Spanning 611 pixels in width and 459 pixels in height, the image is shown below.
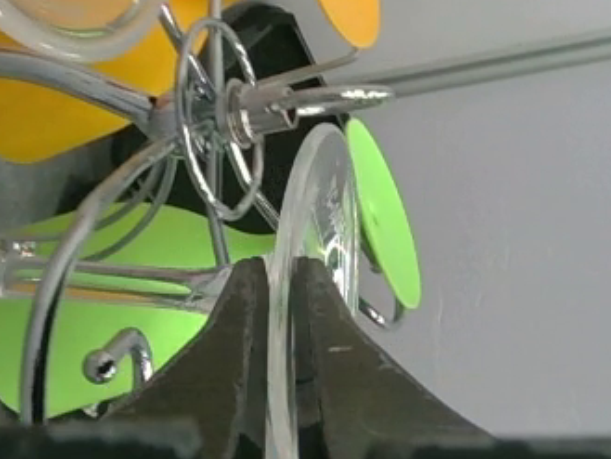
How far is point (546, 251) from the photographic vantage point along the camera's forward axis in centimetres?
89.7

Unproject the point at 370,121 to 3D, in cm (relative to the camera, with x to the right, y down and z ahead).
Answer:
(8.0, -13.3, 98.5)

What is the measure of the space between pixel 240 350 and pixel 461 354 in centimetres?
84.9

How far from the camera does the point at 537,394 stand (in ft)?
2.890

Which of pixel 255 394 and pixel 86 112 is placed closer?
pixel 255 394

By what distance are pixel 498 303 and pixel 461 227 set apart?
96 millimetres

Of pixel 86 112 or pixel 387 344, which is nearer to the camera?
pixel 86 112

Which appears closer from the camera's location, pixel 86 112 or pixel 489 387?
pixel 86 112

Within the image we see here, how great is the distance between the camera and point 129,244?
31.4cm

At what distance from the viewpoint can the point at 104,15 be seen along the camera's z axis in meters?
0.142

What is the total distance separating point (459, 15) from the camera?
81.3 cm

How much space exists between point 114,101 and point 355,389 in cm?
15.8

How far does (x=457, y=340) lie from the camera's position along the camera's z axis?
36.18 inches

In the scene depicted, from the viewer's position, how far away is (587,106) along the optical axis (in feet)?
2.952

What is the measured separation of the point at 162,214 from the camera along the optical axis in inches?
12.72

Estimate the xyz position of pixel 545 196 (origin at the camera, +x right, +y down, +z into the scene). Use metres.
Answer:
(0.270, -0.038, 0.906)

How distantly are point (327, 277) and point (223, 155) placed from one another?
113mm

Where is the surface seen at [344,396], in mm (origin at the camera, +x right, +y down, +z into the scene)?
(4, 17, 83)

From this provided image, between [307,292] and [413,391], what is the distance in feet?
0.116

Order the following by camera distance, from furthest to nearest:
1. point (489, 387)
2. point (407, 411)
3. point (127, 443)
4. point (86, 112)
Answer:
point (489, 387)
point (86, 112)
point (407, 411)
point (127, 443)

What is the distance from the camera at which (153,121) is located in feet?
0.732

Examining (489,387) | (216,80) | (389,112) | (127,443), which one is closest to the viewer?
(127,443)

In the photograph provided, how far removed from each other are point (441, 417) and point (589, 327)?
85.0 cm
